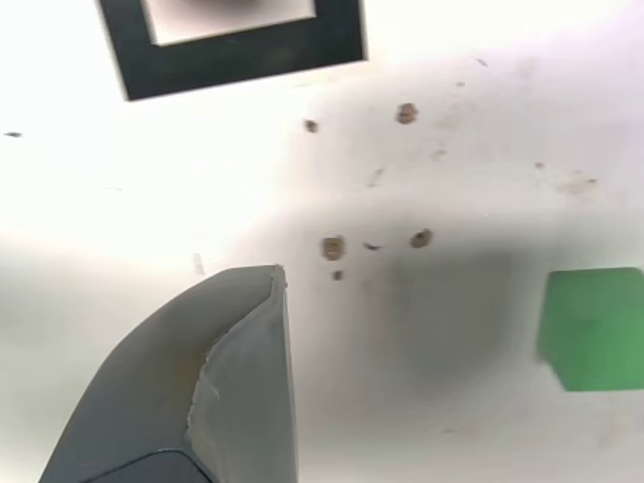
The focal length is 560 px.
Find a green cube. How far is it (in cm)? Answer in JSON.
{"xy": [608, 328], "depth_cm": 22.6}
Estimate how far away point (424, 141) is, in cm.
22.8
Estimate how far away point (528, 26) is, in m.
0.204
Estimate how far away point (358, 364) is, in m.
0.291
